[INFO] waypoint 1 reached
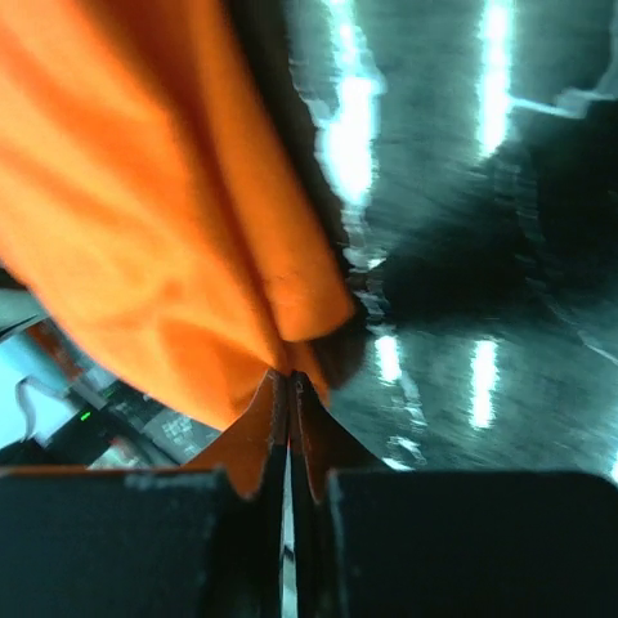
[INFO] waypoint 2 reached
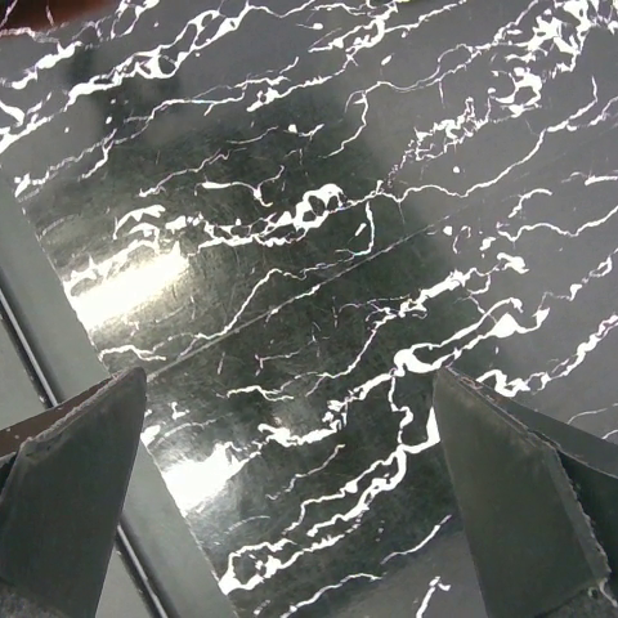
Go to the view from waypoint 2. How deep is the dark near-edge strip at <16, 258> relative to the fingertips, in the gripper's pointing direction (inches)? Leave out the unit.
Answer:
6.6
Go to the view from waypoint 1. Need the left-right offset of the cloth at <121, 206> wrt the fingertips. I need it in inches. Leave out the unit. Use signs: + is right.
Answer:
-1.6
